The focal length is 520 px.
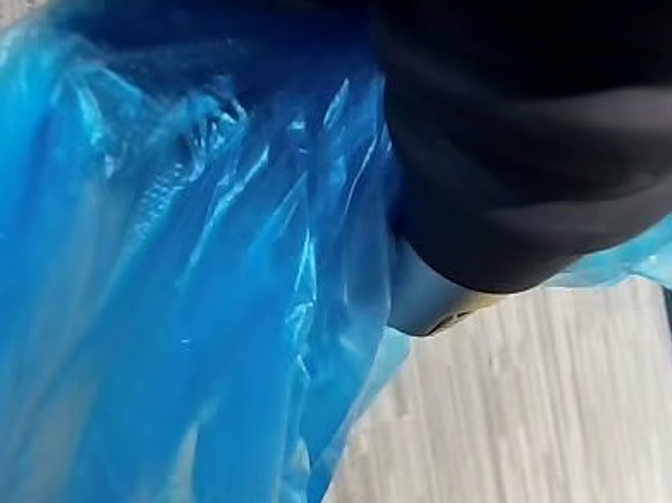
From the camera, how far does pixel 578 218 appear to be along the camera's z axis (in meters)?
0.078

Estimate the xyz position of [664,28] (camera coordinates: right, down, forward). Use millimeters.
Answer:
(32, -22, 49)

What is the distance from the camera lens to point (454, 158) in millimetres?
78

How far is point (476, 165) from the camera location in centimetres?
7.6

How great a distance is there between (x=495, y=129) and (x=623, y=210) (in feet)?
0.082

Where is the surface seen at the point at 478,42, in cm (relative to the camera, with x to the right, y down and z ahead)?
(1.7, -2.5, 6.1)

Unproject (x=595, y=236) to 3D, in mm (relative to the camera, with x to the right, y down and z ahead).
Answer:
(41, -2, 80)

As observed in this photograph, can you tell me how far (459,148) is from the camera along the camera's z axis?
0.076 metres

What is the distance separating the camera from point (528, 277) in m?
0.087

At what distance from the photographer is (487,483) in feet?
3.490

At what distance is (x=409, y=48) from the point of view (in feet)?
0.224

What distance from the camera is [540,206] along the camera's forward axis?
0.257ft

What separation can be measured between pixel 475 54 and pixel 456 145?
0.051 feet

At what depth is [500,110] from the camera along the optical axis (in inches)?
2.62
